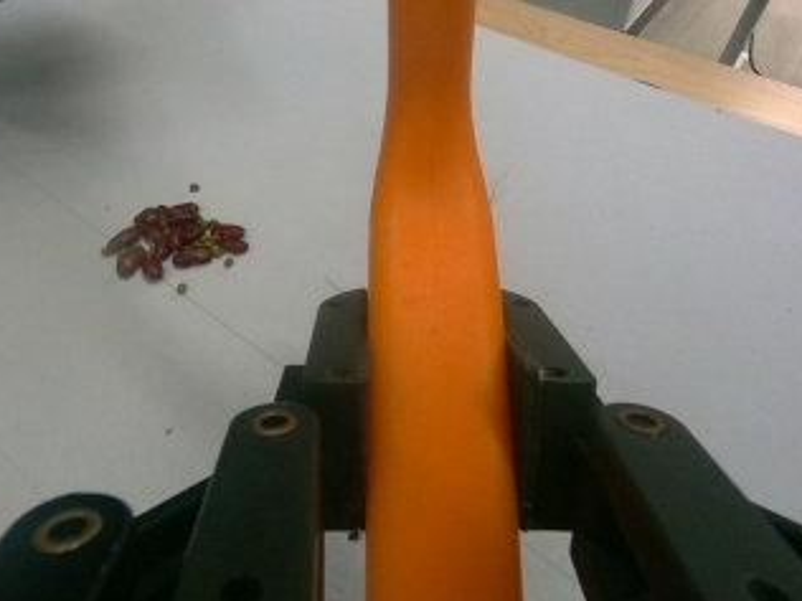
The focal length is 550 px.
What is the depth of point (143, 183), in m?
0.297
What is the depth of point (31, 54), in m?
0.380
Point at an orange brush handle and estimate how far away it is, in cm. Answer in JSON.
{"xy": [440, 445], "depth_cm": 7.9}
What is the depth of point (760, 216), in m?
0.280
